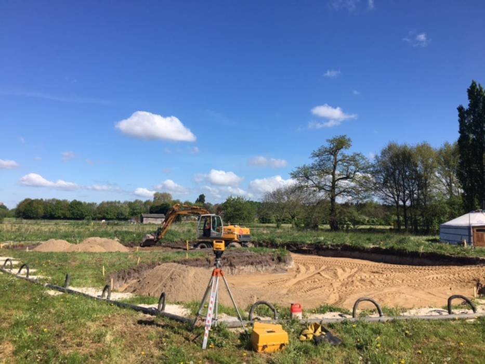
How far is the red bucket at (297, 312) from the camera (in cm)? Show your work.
Opposite edges: (296, 303), (296, 319)
Physical size: about 33.6 cm
Size in pixels = 319 - 303 = 16 px
Focal length: about 340 px
Depth = focal length * physical size / size in pixels = 340 * 33.6 / 16 = 714.0 cm
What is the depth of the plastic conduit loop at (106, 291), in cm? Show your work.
Opposite edges: (110, 284), (106, 299)
Physical size: about 38.5 cm
Size in pixels = sqrt((110 - 106)^2 + (299 - 284)^2) = 16 px
Depth = focal length * physical size / size in pixels = 340 * 38.5 / 16 = 818.1 cm
